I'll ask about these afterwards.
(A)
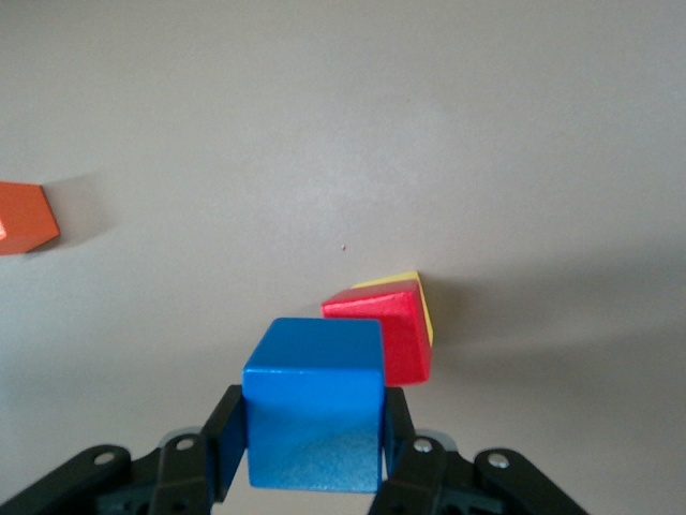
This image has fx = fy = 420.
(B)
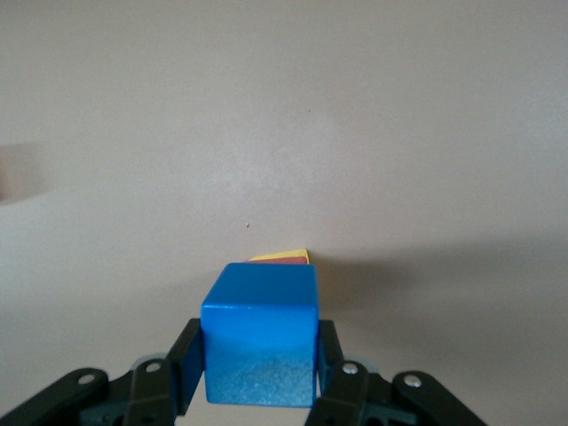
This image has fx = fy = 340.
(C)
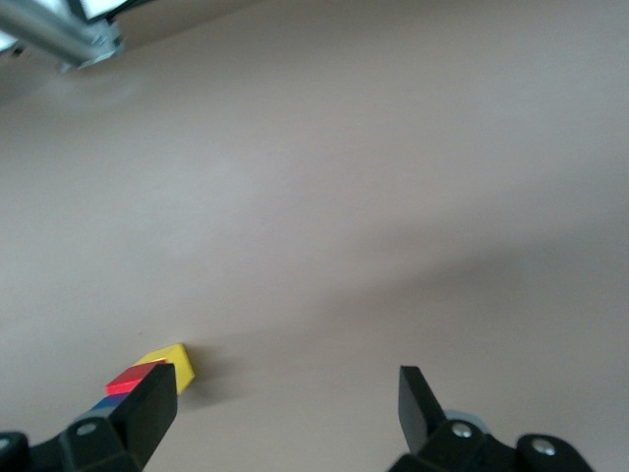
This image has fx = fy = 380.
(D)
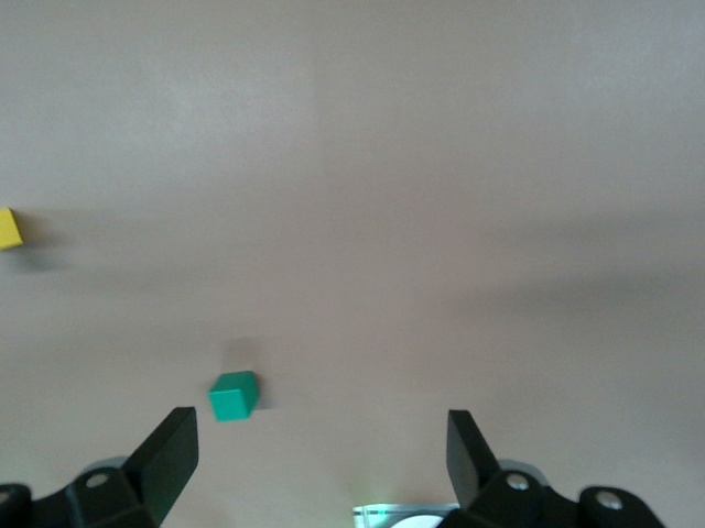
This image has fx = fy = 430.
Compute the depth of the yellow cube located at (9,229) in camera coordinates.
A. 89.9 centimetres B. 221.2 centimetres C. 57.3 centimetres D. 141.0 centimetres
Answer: C
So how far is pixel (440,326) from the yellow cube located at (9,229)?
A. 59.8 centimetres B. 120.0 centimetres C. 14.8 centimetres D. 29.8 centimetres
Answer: A
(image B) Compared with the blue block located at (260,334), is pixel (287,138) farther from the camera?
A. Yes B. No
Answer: A
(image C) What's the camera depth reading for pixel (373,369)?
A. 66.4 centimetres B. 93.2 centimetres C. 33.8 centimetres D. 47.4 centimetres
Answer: D
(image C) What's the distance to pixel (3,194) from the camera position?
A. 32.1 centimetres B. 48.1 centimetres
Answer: B
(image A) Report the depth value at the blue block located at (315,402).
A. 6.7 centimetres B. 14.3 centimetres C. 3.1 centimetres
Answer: B
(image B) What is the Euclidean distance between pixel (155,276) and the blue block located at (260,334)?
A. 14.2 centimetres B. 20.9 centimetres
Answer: B
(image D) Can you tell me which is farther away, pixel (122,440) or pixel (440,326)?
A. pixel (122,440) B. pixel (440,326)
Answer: A
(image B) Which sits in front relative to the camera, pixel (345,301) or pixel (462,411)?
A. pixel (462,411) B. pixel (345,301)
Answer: A
